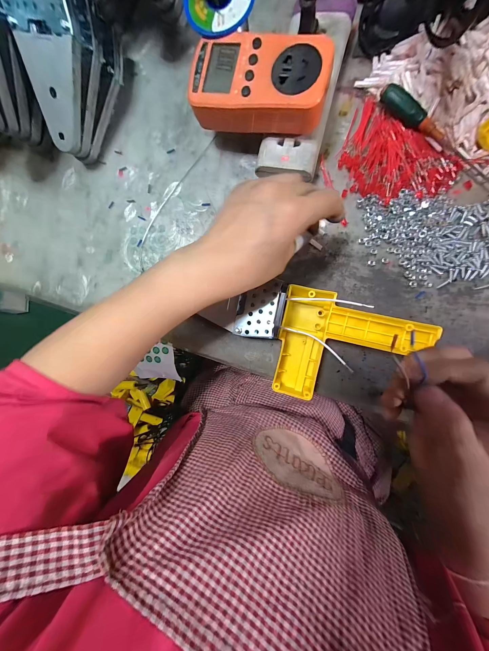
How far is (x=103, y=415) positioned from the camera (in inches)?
8.46

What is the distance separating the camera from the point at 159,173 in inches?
11.02

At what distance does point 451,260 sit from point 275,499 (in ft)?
0.946

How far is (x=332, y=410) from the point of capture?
0.364 meters

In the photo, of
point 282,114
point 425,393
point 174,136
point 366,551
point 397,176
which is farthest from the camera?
point 174,136

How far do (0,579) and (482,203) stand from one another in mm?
448

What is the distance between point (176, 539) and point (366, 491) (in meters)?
0.216

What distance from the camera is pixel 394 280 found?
0.798ft

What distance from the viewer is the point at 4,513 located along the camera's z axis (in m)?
0.125

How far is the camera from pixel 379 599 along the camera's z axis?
15.7cm

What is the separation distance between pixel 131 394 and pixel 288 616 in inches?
39.79

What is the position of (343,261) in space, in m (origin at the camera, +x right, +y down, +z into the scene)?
(0.111, -0.071, 0.250)

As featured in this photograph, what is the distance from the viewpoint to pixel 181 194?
0.277 meters

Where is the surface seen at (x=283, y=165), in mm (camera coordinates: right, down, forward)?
(40, -165, 230)

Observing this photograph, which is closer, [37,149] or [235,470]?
[235,470]

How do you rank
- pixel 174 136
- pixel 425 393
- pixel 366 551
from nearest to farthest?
pixel 425 393 < pixel 366 551 < pixel 174 136

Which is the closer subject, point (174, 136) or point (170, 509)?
point (170, 509)

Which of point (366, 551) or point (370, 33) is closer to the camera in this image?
point (366, 551)

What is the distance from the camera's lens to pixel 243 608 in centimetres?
12.6

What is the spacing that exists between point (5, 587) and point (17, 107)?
42.6 cm

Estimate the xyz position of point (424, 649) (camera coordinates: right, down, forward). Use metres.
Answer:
(0.116, 0.210, 0.144)

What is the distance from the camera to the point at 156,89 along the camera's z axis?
0.276m

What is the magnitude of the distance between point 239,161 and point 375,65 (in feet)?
0.549
